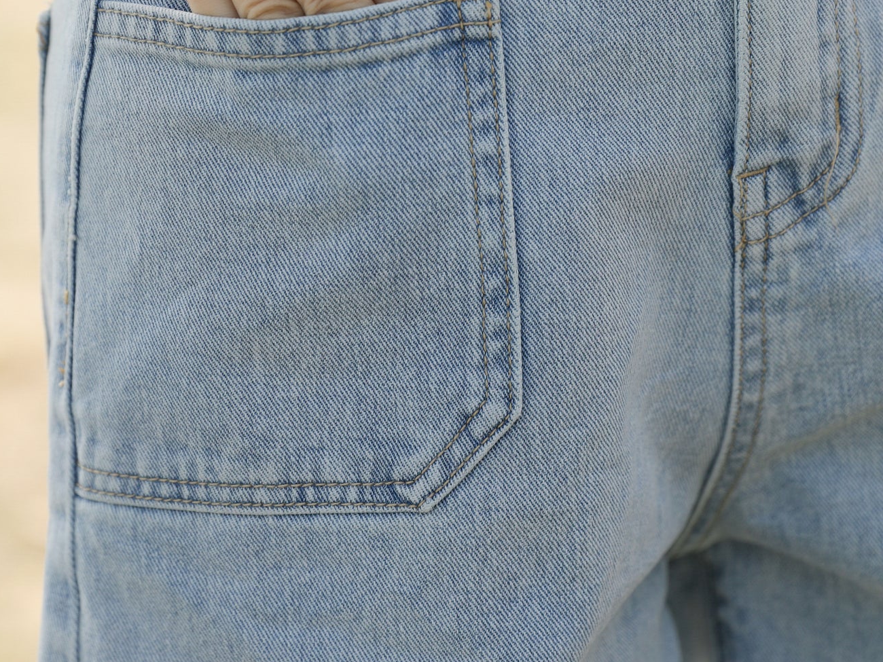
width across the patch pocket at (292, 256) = 5 inches
